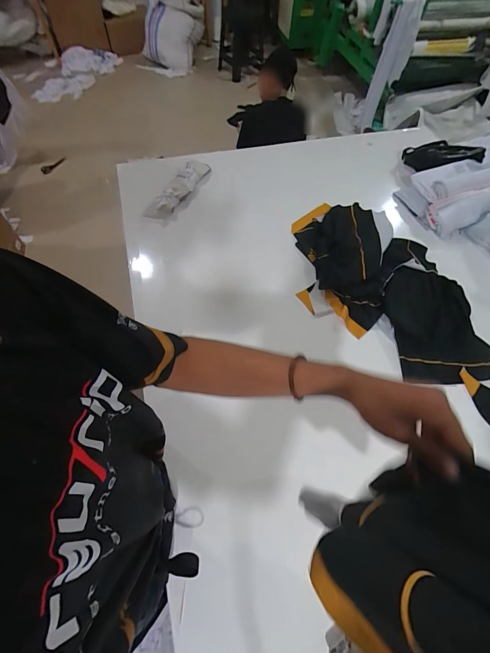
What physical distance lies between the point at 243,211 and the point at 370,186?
0.543 metres

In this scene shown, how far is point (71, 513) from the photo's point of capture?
253 mm

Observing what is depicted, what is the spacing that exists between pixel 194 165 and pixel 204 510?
101.4 centimetres

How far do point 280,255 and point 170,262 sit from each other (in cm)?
31.9

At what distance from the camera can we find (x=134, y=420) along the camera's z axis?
402 mm

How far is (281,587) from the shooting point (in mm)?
558

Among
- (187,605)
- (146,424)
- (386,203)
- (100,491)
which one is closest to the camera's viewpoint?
(100,491)

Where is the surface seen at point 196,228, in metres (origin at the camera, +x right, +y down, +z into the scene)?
(-0.146, -0.296, 0.951)

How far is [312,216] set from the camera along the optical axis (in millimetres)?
964

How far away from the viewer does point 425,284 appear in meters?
0.801

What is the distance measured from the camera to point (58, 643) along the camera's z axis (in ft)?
0.695

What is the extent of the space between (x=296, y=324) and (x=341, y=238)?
0.910 ft

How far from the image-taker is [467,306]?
0.775 meters

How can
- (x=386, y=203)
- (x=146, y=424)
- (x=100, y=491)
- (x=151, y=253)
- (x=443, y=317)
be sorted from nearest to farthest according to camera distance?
1. (x=100, y=491)
2. (x=146, y=424)
3. (x=443, y=317)
4. (x=151, y=253)
5. (x=386, y=203)

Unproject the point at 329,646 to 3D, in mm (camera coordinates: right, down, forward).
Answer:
(134, 507, 500)

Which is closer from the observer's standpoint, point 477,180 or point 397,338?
point 397,338

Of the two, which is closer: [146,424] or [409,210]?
[146,424]

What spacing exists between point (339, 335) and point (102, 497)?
622mm

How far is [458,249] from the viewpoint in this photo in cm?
92.0

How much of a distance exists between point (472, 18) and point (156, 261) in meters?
2.539

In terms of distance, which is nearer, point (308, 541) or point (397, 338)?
point (308, 541)

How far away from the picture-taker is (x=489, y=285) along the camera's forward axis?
884 millimetres

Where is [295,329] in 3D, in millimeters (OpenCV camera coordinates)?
(130, 7, 816)
